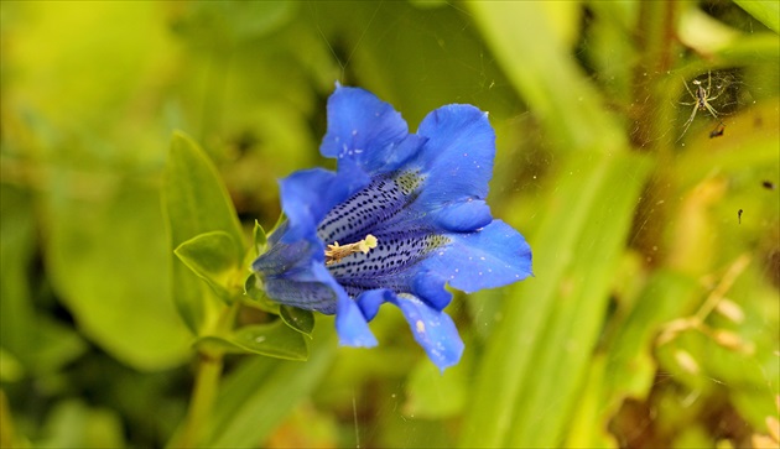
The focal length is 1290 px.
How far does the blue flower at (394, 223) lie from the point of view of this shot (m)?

0.227

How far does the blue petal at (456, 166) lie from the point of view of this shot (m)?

0.218

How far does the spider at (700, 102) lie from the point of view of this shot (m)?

0.245

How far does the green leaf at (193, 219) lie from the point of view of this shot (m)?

0.246

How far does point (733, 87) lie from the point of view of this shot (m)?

0.248

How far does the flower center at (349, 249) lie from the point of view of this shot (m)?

0.220

